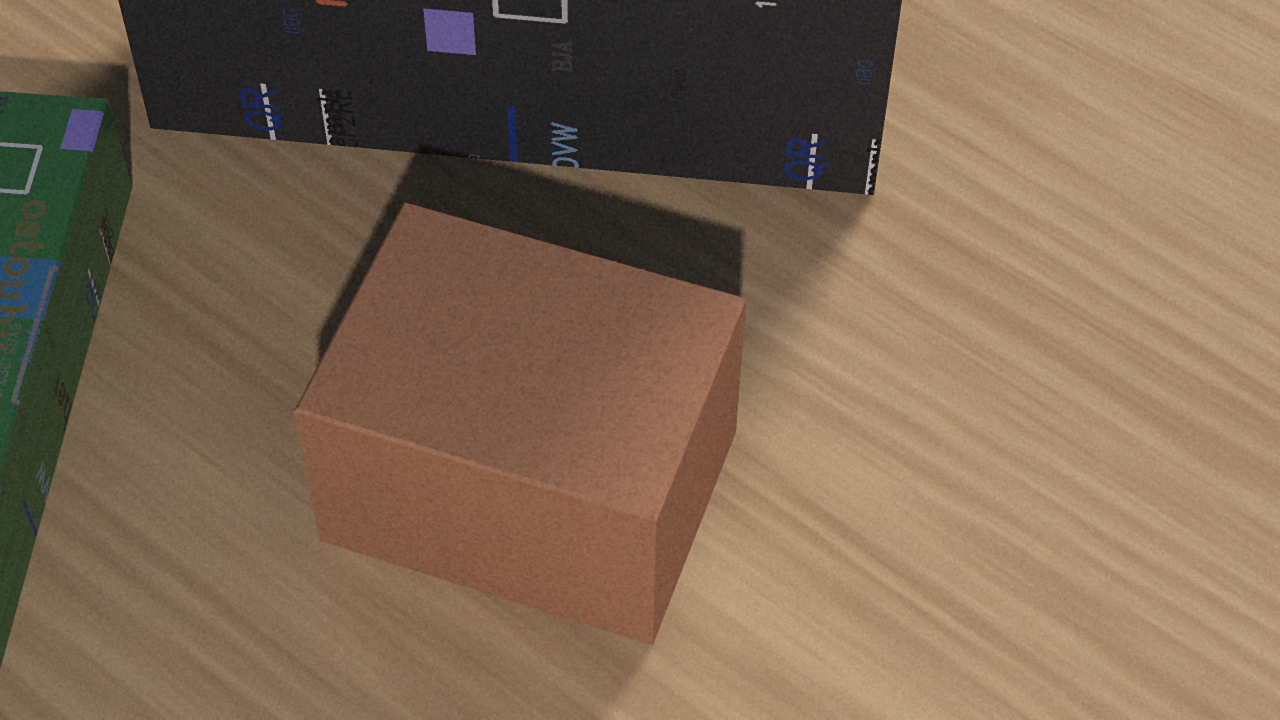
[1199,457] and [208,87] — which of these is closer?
[1199,457]

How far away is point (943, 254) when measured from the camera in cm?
62.1

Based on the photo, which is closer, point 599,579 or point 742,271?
point 599,579

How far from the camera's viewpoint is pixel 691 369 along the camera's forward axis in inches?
20.75

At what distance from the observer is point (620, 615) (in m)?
0.544

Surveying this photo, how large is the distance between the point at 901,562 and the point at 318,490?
0.143 metres

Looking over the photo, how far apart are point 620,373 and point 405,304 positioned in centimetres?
5.4

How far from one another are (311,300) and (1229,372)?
0.793ft

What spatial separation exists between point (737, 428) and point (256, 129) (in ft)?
0.533

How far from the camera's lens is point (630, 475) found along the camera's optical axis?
0.510 m

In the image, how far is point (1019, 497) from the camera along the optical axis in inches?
22.71

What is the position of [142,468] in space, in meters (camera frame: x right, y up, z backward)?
(-0.125, -0.027, -0.580)

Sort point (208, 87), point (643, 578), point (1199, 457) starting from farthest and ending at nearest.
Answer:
1. point (208, 87)
2. point (1199, 457)
3. point (643, 578)

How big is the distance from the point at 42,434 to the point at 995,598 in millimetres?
237

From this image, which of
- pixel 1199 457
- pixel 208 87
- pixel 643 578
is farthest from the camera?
pixel 208 87

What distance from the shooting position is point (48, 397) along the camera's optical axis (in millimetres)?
568

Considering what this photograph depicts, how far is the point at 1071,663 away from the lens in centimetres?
55.0

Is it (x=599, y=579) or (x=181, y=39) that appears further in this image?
(x=181, y=39)

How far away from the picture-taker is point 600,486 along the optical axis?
1.668ft

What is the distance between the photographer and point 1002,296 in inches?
24.14

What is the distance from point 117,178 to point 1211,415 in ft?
0.966

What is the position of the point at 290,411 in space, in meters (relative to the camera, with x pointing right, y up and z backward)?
(-0.090, -0.013, -0.590)

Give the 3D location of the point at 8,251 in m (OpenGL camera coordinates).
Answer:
(-0.157, 0.027, -0.571)
